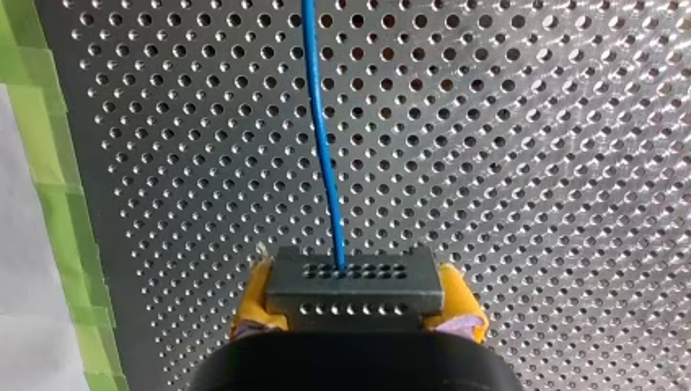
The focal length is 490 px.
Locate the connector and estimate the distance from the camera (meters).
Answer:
(354, 282), 0.116 meters

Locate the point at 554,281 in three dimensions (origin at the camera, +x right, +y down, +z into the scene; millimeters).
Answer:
(171, 59, 407)

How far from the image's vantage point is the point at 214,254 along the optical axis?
41.7 centimetres

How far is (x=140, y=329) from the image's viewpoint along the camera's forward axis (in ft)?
1.54

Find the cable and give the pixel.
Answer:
(325, 147)

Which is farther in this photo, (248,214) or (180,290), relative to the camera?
(180,290)

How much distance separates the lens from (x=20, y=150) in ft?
1.25

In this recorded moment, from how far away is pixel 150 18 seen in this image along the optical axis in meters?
0.33

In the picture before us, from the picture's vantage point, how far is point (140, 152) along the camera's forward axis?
37.4 cm

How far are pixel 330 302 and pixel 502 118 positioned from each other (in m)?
0.27

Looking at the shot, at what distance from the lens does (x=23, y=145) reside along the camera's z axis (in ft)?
1.25

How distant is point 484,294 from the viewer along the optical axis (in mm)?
416

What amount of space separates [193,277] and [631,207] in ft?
1.17

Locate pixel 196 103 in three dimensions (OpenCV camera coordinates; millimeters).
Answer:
(-108, -76, 351)

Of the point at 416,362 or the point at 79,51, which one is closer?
the point at 416,362

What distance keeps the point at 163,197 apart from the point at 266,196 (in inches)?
3.25

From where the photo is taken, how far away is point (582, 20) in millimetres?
304

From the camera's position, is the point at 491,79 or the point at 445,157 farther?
the point at 445,157

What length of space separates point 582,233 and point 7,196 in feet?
1.52
